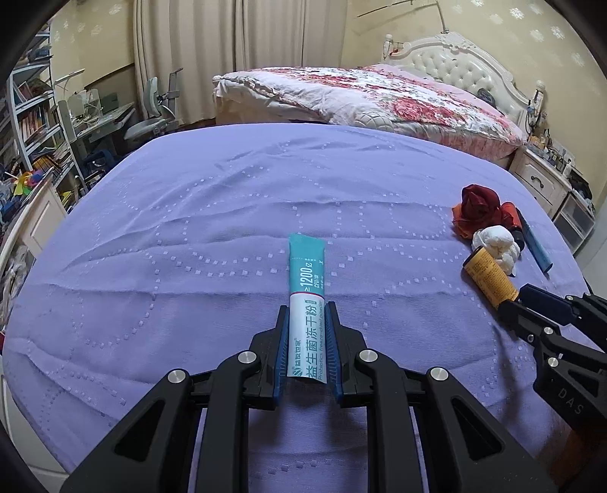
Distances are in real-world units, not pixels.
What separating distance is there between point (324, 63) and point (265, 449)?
10.989ft

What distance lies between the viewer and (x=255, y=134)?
321 millimetres

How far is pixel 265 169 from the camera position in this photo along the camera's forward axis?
9.55 inches

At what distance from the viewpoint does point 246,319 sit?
5.09 inches

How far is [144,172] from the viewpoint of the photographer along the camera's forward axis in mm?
254

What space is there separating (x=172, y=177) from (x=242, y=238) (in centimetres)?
15.6

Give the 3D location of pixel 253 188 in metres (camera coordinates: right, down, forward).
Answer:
(-0.052, -0.065, 0.217)

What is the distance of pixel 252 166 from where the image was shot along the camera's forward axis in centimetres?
24.6

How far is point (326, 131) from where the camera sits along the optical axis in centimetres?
33.0

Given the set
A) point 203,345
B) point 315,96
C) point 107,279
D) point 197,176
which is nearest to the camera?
point 203,345

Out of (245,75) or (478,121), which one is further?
(245,75)

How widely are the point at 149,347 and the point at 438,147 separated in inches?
18.62

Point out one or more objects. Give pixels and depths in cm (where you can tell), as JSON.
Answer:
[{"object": "teal-and-white probiotic powder sachet", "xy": [306, 288], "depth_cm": 12.6}, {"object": "grey desk chair", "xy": [151, 113], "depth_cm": 132.1}, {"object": "white tufted headboard", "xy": [466, 72]}]

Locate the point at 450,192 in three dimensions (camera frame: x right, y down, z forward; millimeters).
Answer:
(173, -75, 234)

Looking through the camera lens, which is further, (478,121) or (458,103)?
(458,103)

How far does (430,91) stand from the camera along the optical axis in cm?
119.2

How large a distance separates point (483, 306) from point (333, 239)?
0.428 feet

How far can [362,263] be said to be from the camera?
0.525 ft
